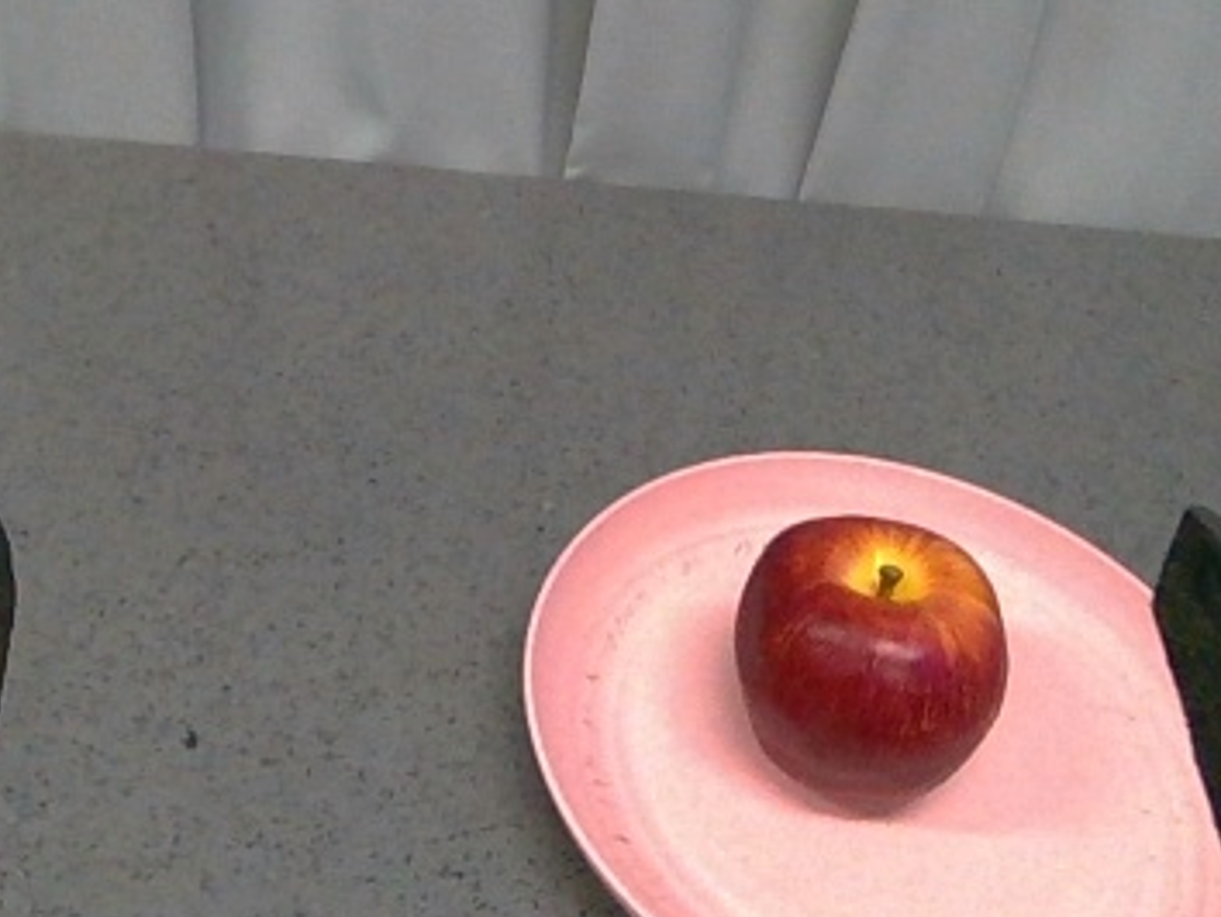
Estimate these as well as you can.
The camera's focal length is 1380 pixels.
- Which horizontal direction must the apple at (867, 629) itself travel to be centred in the picture?
- Left.
- Given a maximum jaw aperture of 1 inch, is the apple at (867, 629) too wide to be grasped between the jaws? Write 1 for yes and 0 for no.
- 1
